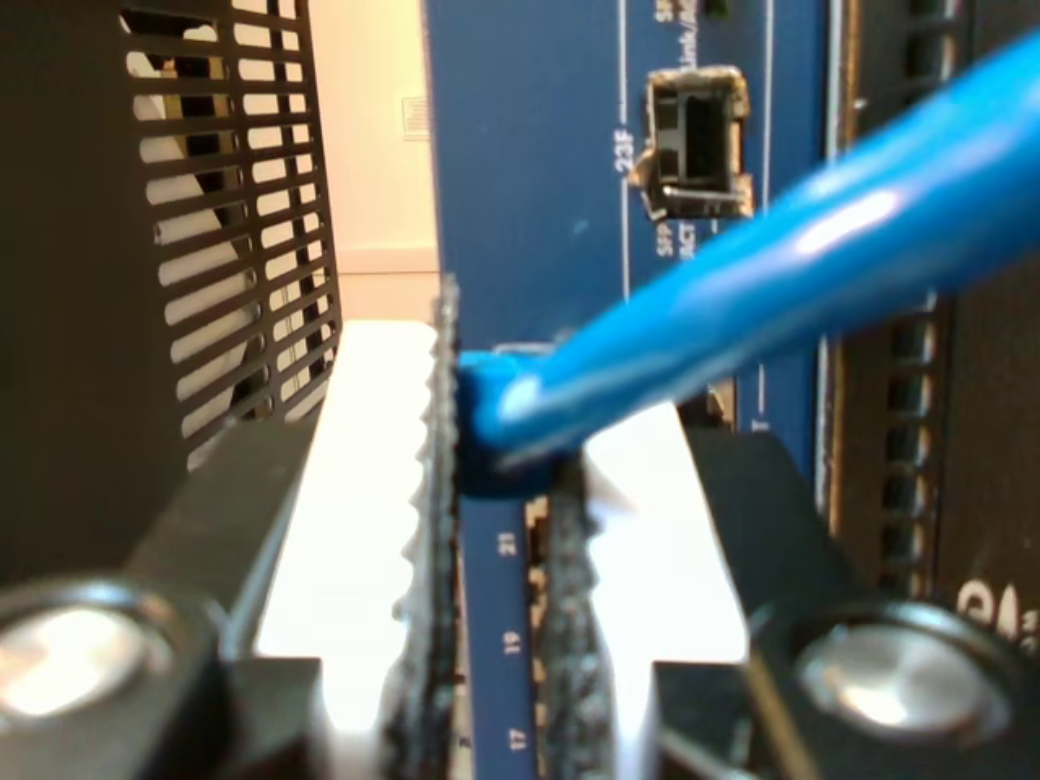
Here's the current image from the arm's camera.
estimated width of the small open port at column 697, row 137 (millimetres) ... 11
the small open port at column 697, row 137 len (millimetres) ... 16
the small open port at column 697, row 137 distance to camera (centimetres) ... 11.0
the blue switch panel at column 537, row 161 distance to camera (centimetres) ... 11.3
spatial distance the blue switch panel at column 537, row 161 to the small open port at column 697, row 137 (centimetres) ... 1.8
